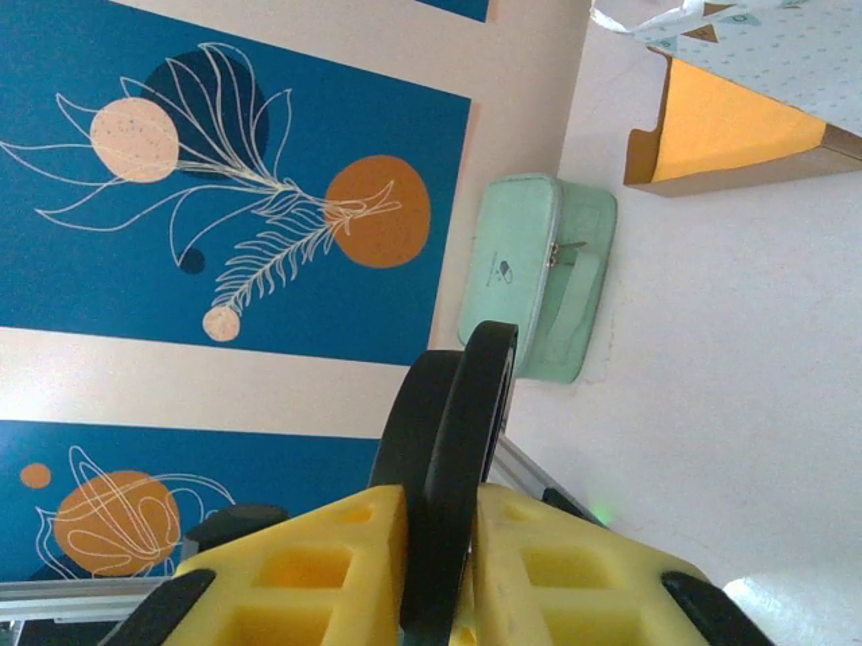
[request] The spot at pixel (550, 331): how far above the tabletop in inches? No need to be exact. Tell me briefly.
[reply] It's 2 inches up.
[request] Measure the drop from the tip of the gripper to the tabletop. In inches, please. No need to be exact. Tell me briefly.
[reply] The tips are 14 inches up.
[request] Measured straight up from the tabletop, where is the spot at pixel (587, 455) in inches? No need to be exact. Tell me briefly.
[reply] Its height is 0 inches.
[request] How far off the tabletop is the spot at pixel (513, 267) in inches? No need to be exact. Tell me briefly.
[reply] It's 3 inches up.
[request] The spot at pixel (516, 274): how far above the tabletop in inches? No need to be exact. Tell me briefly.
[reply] Its height is 3 inches.
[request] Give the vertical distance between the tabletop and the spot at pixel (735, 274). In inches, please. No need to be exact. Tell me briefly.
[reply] It's 0 inches up.
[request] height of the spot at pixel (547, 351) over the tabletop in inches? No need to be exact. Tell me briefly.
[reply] It's 2 inches up.
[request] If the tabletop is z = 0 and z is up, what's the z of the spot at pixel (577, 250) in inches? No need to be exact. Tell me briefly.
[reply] Its height is 2 inches.
